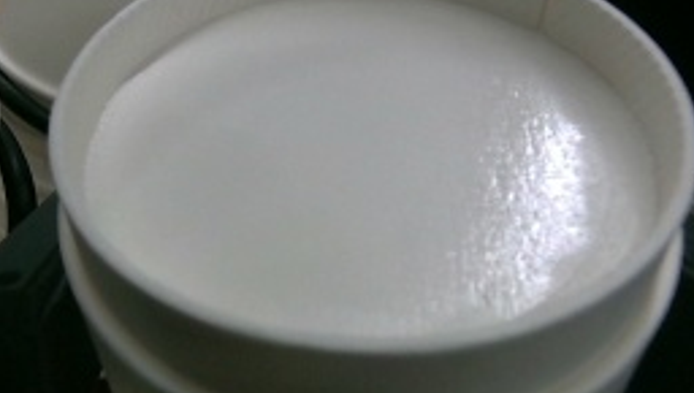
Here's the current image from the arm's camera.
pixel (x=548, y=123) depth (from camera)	8.4 cm.
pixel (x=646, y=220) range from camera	7.1 cm.
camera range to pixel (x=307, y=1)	10.3 cm.
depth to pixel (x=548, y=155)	8.0 cm.
